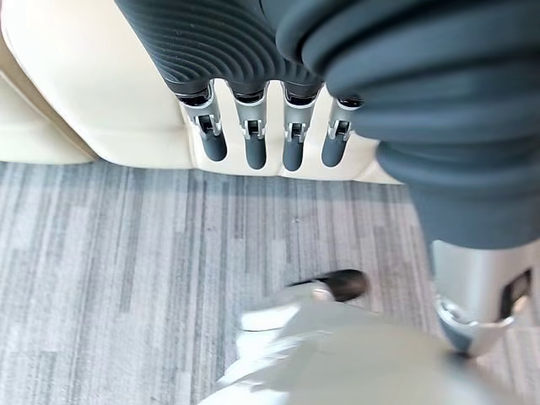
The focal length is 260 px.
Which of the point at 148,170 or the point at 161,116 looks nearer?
the point at 161,116

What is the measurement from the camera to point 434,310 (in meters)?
0.652

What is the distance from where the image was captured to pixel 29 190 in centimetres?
57.5

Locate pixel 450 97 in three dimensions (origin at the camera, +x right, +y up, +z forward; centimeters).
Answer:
(3.1, 2.2, 4.7)

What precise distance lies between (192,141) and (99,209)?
29.0cm

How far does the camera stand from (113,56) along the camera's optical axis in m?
0.323

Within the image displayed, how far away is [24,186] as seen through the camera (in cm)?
57.6

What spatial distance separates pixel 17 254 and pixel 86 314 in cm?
19.2

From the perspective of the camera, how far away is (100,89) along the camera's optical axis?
0.358 m

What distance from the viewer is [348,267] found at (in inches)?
25.50

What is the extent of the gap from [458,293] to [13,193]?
0.795 metres

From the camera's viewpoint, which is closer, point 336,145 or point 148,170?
point 336,145

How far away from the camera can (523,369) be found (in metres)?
0.638

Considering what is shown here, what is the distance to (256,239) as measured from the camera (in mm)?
629

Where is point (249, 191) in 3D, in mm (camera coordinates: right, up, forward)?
(-66, 64, 662)

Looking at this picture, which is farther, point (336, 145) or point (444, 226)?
point (336, 145)

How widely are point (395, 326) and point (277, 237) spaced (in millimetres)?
486

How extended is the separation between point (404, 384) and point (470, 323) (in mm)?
47

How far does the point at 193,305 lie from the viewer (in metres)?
0.562

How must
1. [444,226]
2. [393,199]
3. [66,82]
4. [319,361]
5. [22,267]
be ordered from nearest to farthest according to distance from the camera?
[444,226] < [319,361] < [66,82] < [22,267] < [393,199]

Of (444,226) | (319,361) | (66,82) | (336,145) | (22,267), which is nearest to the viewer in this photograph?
(444,226)

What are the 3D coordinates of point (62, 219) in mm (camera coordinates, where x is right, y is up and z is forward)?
(-461, -5, 569)

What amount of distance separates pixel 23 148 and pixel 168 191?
0.263m
